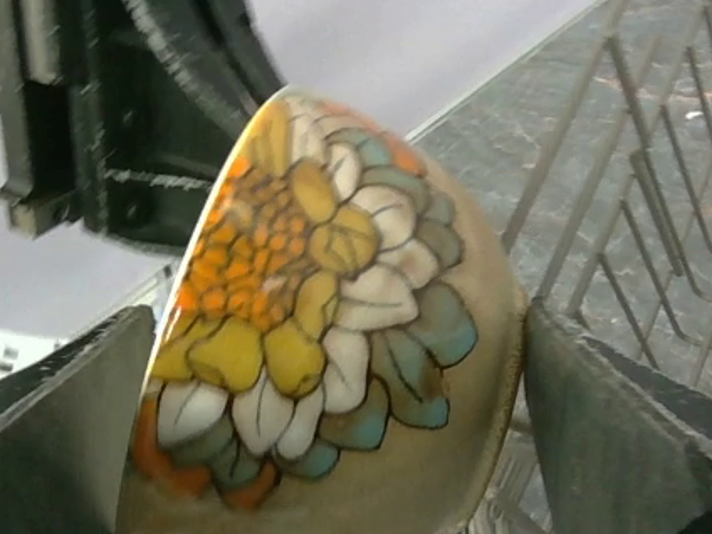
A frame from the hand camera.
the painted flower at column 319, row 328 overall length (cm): 7.2
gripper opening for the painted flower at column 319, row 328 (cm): 4.8
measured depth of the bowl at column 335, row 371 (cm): 11.9
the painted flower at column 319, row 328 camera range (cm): 11.9
